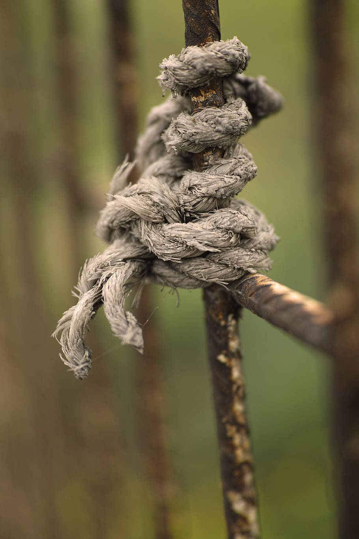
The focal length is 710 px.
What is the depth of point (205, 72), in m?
0.243
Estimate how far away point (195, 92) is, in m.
0.254
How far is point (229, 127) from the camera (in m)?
0.249
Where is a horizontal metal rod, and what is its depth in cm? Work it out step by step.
Pixel: (286, 309)
Opposite edges: (236, 281), (330, 334)
Size in the image = √((330 − 236)² + (334 − 281)²) = 108 px
True size ≈ 3.4 cm
Distance from the camera = focal length × true size ÷ size in the image = 710 × 3.4 ÷ 108 = 22.4 cm
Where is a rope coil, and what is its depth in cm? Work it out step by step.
Pixel: (177, 202)
Opposite edges: (83, 377), (247, 51)
Size in the image = √((247 − 83)² + (377 − 51)²) = 365 px
True size ≈ 13.5 cm
Distance from the camera = focal length × true size ÷ size in the image = 710 × 13.5 ÷ 365 = 26.3 cm
